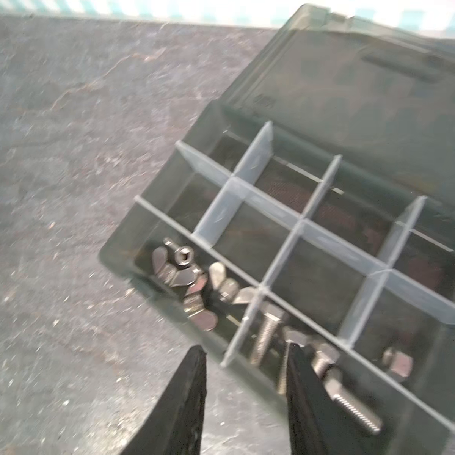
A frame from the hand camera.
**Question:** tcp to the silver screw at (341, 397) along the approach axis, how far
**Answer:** Around 5.8 centimetres

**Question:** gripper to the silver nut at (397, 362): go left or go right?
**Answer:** Right

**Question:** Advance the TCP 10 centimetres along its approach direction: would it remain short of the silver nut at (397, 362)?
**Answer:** No

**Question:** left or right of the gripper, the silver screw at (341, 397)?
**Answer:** Right

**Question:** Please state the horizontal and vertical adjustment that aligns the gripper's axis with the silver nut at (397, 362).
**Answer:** Right: 12.1 centimetres, down: 9.8 centimetres

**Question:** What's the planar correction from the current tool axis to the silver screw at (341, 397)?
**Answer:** Right: 7.8 centimetres, down: 12.3 centimetres

